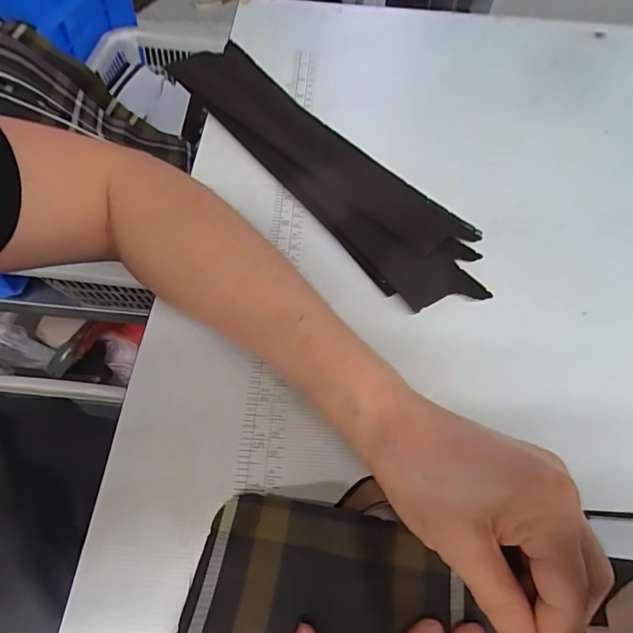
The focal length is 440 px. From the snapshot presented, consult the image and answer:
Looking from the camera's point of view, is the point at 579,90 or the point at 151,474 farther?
the point at 579,90

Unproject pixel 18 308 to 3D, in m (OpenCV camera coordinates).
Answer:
(-0.383, -0.011, 0.561)

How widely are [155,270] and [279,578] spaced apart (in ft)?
0.533

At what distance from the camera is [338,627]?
18.8 centimetres

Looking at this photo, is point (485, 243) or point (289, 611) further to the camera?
point (485, 243)

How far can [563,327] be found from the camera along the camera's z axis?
0.925 feet

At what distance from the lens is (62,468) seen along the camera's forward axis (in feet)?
1.221

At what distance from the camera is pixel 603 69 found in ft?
1.420

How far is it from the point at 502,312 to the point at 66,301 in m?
0.509

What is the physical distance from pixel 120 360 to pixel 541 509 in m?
0.910

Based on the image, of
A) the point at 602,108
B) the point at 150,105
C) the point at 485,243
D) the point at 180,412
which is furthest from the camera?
the point at 150,105

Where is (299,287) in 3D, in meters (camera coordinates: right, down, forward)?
(-0.009, -0.015, 0.221)

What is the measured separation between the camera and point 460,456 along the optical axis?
168mm

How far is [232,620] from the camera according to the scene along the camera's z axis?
0.617 feet

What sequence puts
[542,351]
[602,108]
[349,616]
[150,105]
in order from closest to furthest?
[349,616]
[542,351]
[602,108]
[150,105]

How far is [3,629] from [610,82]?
0.621m

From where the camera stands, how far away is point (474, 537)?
166 millimetres

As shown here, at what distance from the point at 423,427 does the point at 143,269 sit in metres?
0.165

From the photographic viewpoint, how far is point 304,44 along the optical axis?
25.12 inches

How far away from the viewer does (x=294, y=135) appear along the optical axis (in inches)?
13.24

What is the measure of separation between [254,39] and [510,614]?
0.763 m

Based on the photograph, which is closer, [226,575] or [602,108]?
[226,575]

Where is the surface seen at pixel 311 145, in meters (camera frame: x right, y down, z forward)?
(-0.004, -0.134, 0.341)
